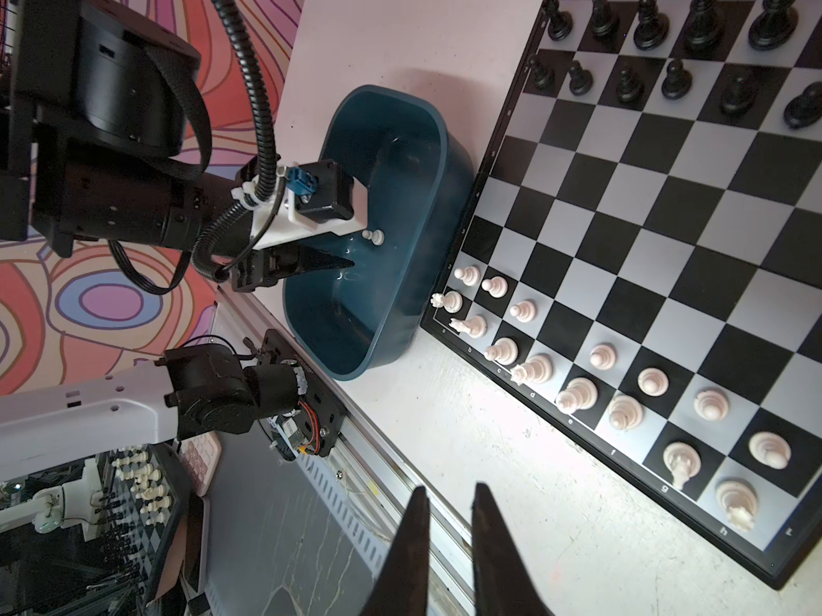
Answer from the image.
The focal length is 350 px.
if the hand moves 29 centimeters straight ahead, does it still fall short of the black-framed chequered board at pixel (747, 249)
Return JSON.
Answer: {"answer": false}
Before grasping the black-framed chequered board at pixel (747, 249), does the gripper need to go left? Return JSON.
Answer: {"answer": false}
